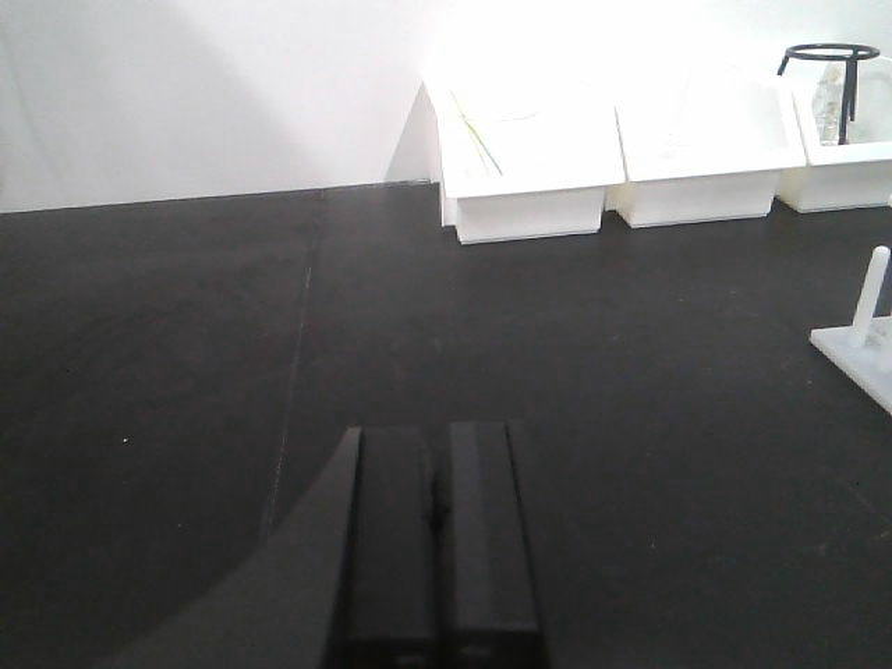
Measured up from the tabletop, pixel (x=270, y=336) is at 0 mm.
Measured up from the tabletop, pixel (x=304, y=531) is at 186 mm.
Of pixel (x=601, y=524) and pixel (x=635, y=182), pixel (x=601, y=524) is lower.
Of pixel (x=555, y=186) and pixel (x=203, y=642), pixel (x=555, y=186) is lower.
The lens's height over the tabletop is 251 mm.
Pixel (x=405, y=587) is 184 mm above the tabletop.
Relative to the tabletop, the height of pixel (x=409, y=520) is 183 mm.
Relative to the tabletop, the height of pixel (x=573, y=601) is 187 mm.
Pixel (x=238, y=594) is 191 mm above the tabletop.
